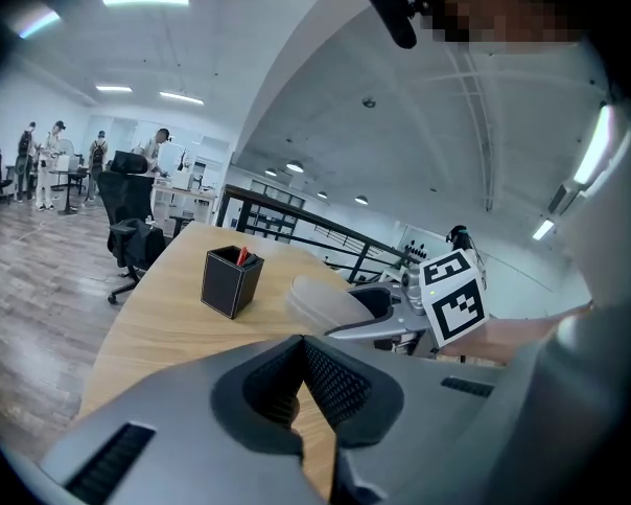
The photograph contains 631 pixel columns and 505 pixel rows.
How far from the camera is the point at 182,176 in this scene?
175.4 cm

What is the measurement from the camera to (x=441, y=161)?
3001 mm

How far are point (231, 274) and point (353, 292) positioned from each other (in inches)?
8.69

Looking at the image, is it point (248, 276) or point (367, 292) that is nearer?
point (367, 292)

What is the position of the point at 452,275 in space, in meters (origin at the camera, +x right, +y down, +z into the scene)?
(0.144, 0.023, 0.136)

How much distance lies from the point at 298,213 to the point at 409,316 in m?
1.170

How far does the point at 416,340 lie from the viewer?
5.90 inches

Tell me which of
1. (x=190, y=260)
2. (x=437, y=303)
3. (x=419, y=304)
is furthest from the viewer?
(x=190, y=260)

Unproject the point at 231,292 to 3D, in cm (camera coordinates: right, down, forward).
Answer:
(-16.1, 7.6, 27.4)

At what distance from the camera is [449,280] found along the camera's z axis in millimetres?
133

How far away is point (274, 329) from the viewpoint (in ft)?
1.031

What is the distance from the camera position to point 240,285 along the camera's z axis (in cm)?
27.3

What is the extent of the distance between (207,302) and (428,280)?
39.1cm

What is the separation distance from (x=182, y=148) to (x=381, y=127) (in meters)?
5.373

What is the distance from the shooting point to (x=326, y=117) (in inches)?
125.40

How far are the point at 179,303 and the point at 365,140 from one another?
4.787 meters

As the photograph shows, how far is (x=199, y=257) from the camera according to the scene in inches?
17.84

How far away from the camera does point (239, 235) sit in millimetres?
892

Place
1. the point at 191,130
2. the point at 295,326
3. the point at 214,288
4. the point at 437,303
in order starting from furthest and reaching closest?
the point at 191,130
the point at 295,326
the point at 214,288
the point at 437,303

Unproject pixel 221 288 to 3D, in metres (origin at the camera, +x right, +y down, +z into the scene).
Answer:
(-0.182, 0.069, 0.275)

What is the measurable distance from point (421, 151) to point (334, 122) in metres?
2.198

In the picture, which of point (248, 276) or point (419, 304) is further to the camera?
point (248, 276)

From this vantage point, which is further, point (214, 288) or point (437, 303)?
point (214, 288)
